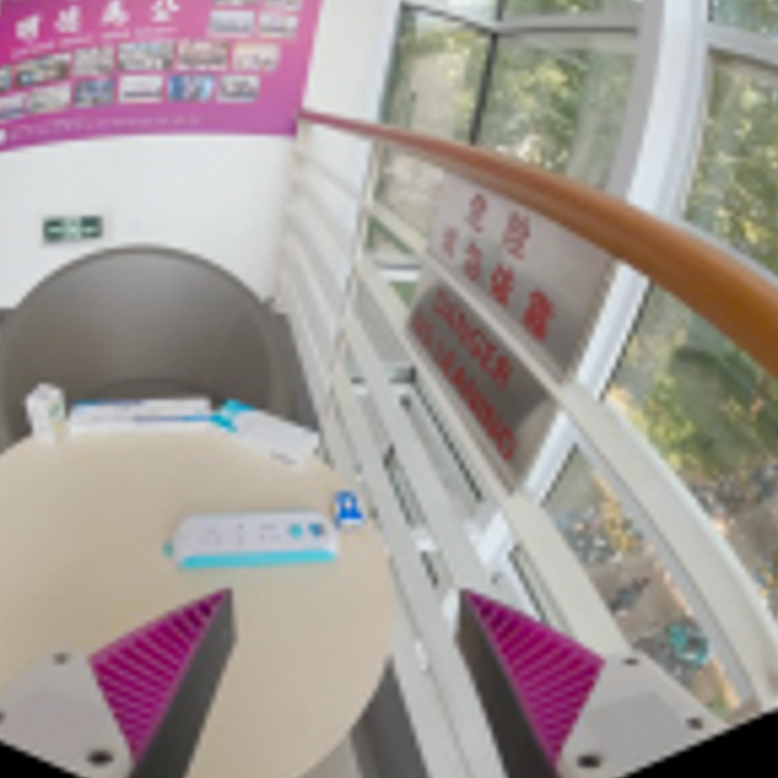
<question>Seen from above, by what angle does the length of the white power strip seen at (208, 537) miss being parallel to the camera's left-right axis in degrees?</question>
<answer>15 deg</answer>
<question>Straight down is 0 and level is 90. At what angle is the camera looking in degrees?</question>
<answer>57 deg</answer>
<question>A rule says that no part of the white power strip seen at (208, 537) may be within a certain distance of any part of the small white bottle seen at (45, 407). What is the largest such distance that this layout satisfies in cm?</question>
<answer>27.3 cm</answer>
